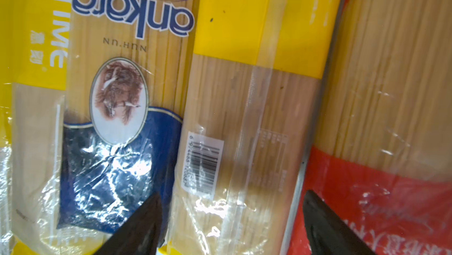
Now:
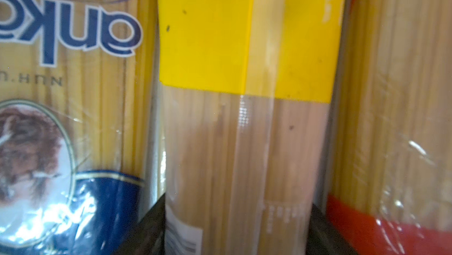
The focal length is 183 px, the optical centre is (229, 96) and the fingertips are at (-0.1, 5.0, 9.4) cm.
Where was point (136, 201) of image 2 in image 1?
[179, 133]
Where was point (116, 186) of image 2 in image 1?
[169, 120]
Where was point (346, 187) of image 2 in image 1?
[323, 138]
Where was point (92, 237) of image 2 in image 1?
[153, 148]
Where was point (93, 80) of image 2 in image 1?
[162, 49]
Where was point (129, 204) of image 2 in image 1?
[175, 133]
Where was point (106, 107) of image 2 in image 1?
[168, 68]
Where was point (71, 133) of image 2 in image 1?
[147, 81]
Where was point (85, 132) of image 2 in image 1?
[155, 82]
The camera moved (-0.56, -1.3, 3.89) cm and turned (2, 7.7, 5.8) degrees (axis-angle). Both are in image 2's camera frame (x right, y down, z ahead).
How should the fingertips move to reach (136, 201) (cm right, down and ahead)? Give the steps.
Same point in image 1: (179, 133)
Lens distortion: small
With the camera's turn undone = (179, 133) rotated by (-2, -7.7, -5.8) degrees = (156, 148)
Parallax in y = 148 - 201 = -53 px
Pixels from centre = 148 - 96 = 52 px
Depth = (focal length · move down - pixels from centre · move ahead) / parallax = (183 · (-1.3) - 52 · 3.89) / (-53) = (-237.9 - 202.28) / (-53) = -440.18 / (-53) = 8.3 cm
Right of the camera ≈ -4.2 cm
Down from the camera ≈ 4.5 cm
From the fingertips = (right, down, depth) - fingertips = (-4.2, 4.5, 8.3) - (-0.1, 5.0, 9.4) = (-4.1, -0.5, -1.1) cm
Would closing now pinch that exact spot? maybe
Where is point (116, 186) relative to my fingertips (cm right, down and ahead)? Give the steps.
Same point in image 1: (169, 120)
Lens distortion: small
With the camera's turn undone = (169, 120) rotated by (-2, -7.7, -5.8) degrees = (143, 136)
Parallax in y = 136 - 186 = -50 px
Pixels from centre = 136 - 96 = 40 px
Depth = (focal length · move down - pixels from centre · move ahead) / parallax = (183 · (-1.3) - 40 · 3.89) / (-50) = (-237.9 - 155.6) / (-50) = -393.5 / (-50) = 7.9 cm
Right of the camera ≈ -4.8 cm
Down from the camera ≈ 3.6 cm
From the fingertips = (right, down, depth) - fingertips = (-4.8, 3.6, 7.9) - (-0.1, 5.0, 9.4) = (-4.7, -1.4, -1.5) cm
Would closing now pinch that exact spot? no
